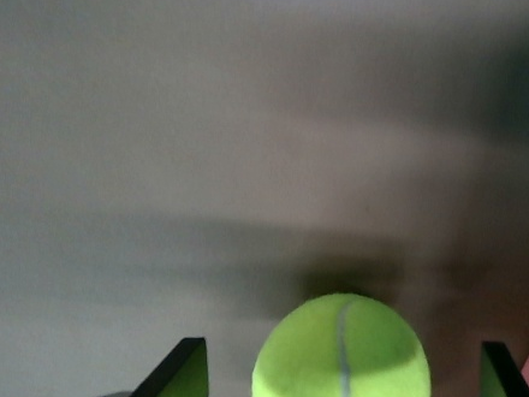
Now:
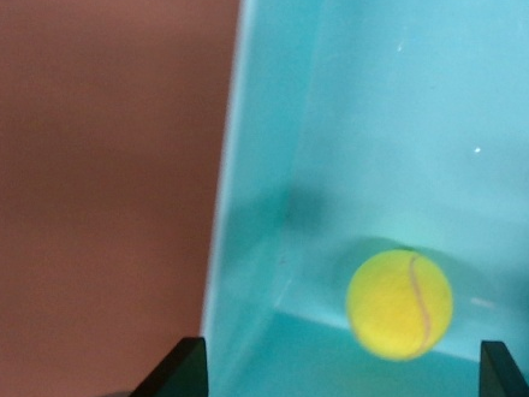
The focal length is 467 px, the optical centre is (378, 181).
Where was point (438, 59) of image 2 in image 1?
out of view
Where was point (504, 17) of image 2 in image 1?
out of view
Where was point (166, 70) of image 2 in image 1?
out of view
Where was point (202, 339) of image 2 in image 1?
on the gripper
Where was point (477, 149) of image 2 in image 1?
out of view
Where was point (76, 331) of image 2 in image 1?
[223, 304]
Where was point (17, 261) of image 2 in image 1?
[96, 185]
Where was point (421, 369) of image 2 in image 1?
out of view
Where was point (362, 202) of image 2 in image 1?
out of view
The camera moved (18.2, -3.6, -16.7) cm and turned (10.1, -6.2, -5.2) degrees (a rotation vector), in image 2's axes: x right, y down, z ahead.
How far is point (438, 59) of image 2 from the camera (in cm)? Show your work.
In image 1: out of view, so can't triangulate
Depth by eye ≈ 27.5 cm
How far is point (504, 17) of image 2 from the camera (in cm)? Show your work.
In image 1: out of view, so can't triangulate
Depth by eye ≈ 26.5 cm
